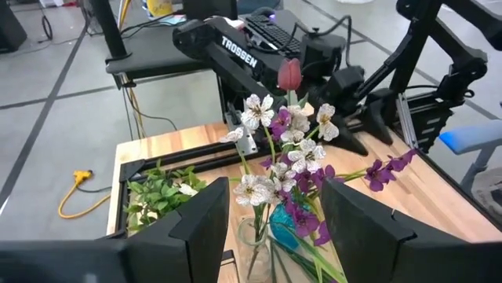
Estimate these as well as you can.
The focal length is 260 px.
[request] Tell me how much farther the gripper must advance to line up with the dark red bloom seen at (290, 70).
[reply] 393 millimeters
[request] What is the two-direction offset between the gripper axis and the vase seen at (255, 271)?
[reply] 7 millimeters to the left; 328 millimeters down
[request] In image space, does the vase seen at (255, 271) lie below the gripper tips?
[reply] yes
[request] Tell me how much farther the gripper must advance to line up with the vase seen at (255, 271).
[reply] 265 millimeters
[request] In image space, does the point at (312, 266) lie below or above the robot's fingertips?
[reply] below
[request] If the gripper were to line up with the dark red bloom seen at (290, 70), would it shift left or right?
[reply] right
